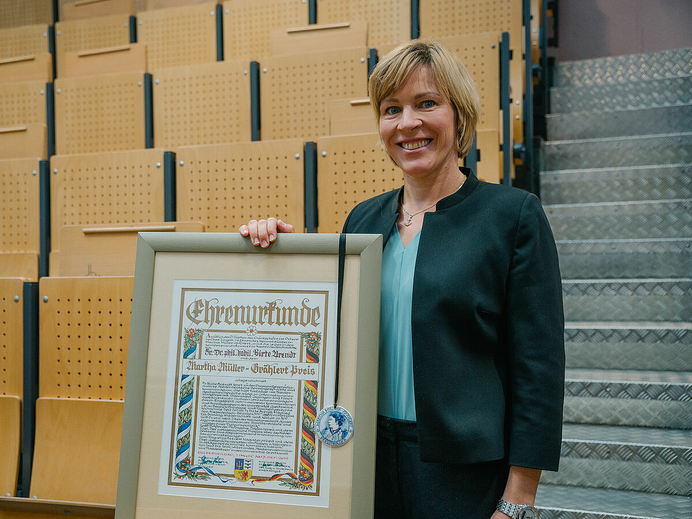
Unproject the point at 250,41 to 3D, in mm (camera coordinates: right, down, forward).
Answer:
(-637, -1458, 3932)

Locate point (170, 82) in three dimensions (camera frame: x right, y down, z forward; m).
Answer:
(-0.97, -0.99, 3.27)

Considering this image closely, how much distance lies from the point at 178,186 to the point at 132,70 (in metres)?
1.59

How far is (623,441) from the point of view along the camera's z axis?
1957mm

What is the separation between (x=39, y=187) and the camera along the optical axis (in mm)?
2840

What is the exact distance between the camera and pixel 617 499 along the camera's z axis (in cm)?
186

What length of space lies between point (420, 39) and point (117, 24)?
150 inches

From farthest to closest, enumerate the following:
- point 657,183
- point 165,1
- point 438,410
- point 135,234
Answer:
point 165,1, point 657,183, point 135,234, point 438,410

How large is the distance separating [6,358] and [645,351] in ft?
7.77

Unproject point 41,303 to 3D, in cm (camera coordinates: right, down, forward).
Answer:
(-103, 15, 198)

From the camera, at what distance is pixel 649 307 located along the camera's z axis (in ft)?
8.14

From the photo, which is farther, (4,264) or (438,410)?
(4,264)

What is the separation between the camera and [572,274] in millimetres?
2768

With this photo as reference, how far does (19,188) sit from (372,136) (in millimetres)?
1786

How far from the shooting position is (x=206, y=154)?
2.65 m

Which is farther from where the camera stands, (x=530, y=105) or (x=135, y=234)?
(x=530, y=105)

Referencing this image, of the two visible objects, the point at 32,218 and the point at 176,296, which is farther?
the point at 32,218

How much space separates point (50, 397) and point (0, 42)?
3.51m

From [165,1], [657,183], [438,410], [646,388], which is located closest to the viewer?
[438,410]

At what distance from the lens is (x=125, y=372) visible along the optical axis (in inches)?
78.1

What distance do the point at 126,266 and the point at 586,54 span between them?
163 inches

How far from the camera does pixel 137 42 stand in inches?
161

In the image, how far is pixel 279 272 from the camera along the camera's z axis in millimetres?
944
